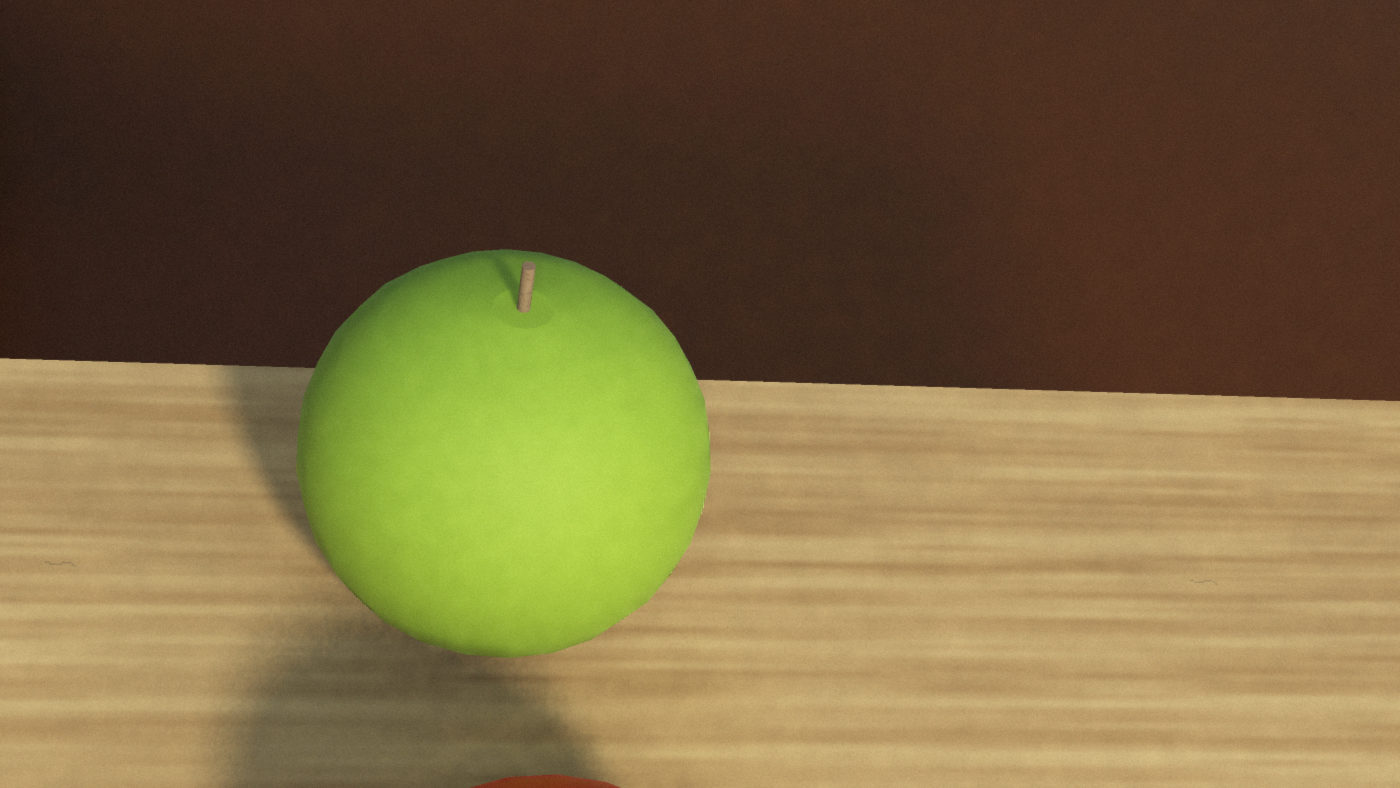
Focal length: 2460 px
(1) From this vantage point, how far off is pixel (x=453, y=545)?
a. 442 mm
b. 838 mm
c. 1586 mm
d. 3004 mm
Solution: a. 442 mm
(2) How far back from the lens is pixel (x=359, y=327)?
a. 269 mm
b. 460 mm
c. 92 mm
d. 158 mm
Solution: b. 460 mm
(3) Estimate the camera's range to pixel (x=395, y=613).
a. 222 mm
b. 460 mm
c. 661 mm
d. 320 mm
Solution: b. 460 mm
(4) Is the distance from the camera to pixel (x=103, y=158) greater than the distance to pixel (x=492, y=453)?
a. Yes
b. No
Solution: a. Yes
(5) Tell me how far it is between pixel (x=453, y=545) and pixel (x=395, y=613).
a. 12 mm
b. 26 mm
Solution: b. 26 mm
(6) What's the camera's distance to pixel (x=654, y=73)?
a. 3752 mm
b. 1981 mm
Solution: b. 1981 mm
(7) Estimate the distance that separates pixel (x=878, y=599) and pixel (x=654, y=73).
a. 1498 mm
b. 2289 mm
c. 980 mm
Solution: a. 1498 mm
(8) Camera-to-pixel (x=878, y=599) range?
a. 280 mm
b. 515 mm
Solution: b. 515 mm
